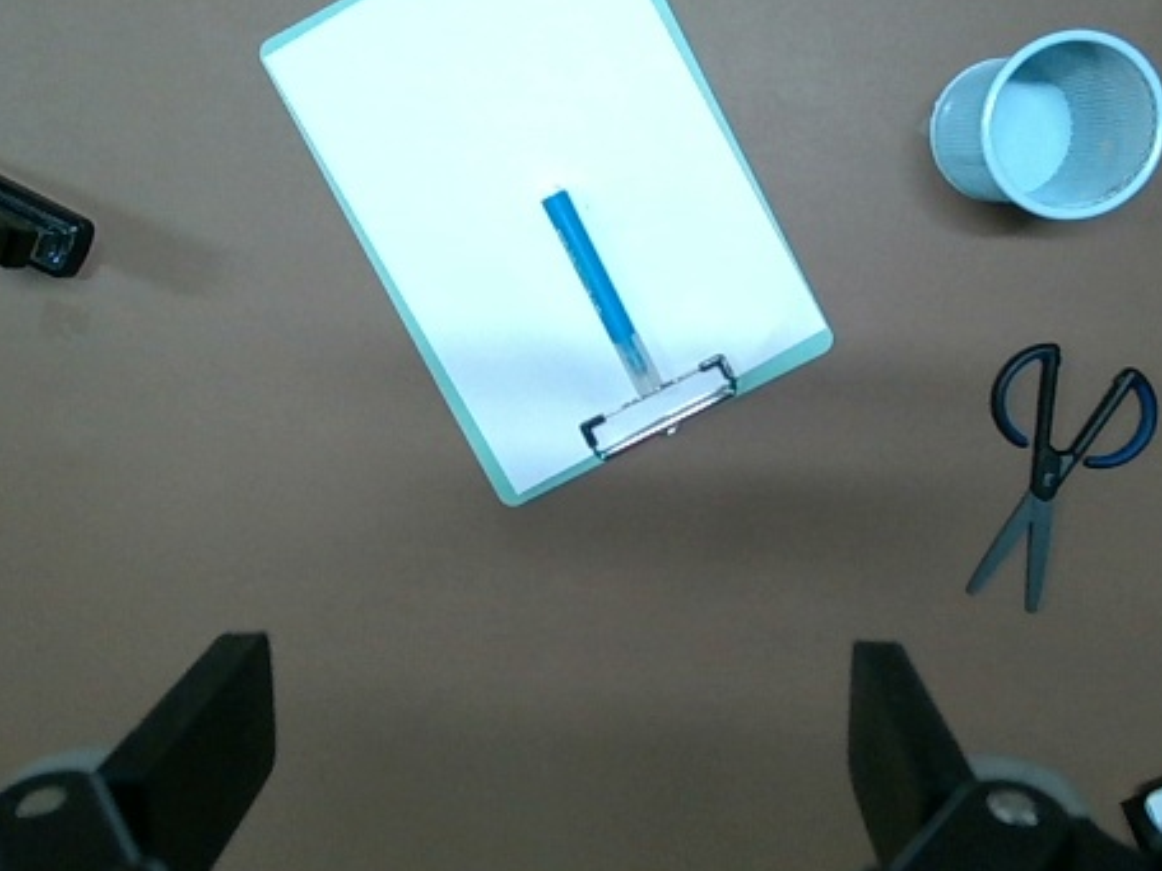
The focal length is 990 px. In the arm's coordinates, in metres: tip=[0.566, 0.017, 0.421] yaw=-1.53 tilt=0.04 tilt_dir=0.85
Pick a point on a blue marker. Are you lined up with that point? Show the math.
Blue marker: at (559, 202)
Where the gripper would land: (630, 346)
Offset right in the image ≈ -0.039 m
Offset up in the image ≈ 0.084 m
Image right, in the arm's axes = (cos(yaw), sin(yaw)) = (cos(-1.53), sin(-1.53)) = (0.041, -0.999)
Image up, in the arm's axes = (-sin(yaw), cos(yaw)) = (0.999, 0.041)
Move = offset right * image right + offset up * image up = -0.039 * (0.041, -0.999) + 0.084 * (0.999, 0.041) = (0.082, 0.042) m
New position = tip + move = (0.566, 0.017) + (0.082, 0.042) = (0.648, 0.059) m
Distance to move = sqrt(0.082^2 + 0.042^2) = 0.092 m
Lined up (within 0.02 m)? 0.092 >= 0.02, so no
